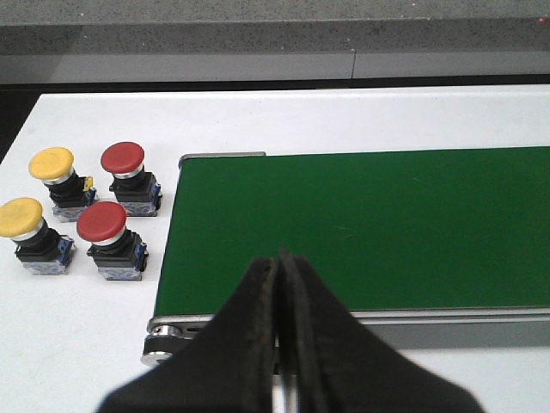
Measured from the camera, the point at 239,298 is 8.9 cm away.
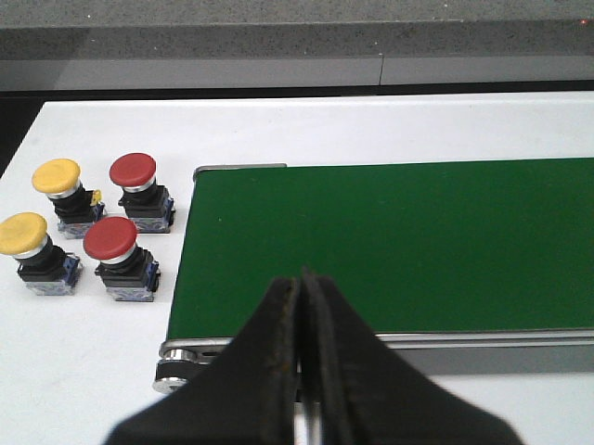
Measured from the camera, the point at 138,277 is 35.6 cm away.
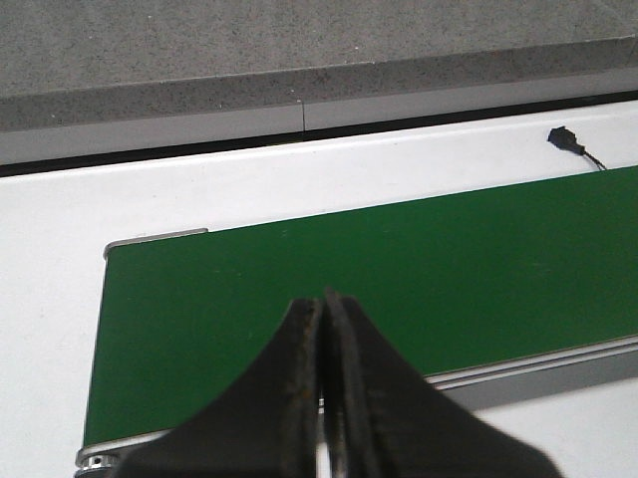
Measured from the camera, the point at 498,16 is 57.5 cm away.
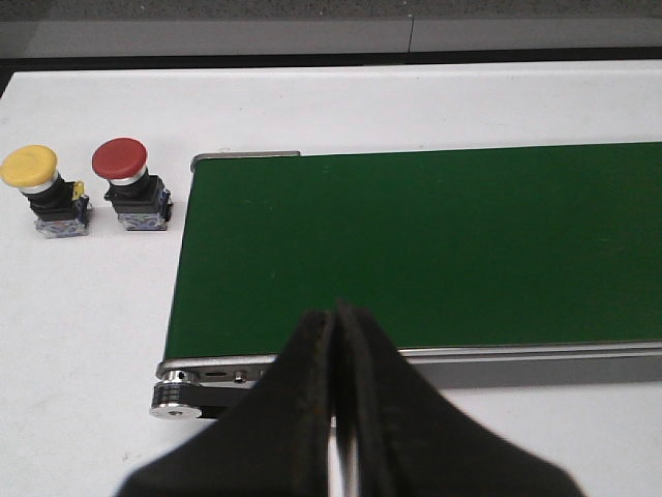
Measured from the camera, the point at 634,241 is 32.5 cm away.
